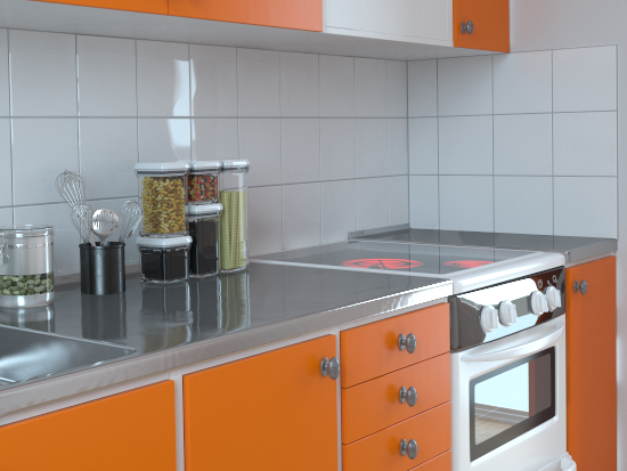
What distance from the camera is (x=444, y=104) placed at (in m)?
3.27

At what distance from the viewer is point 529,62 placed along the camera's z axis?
3099 millimetres

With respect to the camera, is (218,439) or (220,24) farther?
(220,24)

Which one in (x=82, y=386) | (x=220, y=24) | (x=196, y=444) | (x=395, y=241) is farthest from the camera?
(x=395, y=241)

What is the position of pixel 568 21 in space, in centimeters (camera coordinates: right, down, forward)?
(74, -63, 302)

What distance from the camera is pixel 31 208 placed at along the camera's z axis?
210 centimetres

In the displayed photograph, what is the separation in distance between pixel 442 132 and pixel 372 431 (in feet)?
4.99

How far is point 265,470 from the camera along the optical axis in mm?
1698

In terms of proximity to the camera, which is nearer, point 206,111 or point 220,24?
point 220,24

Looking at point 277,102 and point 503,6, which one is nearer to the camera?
point 277,102

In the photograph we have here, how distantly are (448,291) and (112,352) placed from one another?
89 cm

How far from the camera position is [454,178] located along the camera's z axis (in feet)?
10.7

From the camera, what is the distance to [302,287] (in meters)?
2.09

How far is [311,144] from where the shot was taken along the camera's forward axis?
2.92 m

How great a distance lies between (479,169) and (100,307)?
1673 millimetres

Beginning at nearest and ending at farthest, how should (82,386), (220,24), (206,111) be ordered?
(82,386)
(220,24)
(206,111)

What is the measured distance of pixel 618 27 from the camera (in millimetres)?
2947

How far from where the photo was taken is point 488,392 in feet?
7.80

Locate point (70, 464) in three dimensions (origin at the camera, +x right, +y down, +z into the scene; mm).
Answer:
(-325, 307, 1344)

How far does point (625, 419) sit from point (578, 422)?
11.9 inches

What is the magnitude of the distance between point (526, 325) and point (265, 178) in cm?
78

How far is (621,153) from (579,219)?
0.74 feet

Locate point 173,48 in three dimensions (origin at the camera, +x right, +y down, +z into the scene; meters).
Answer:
(-0.34, -0.46, 2.43)
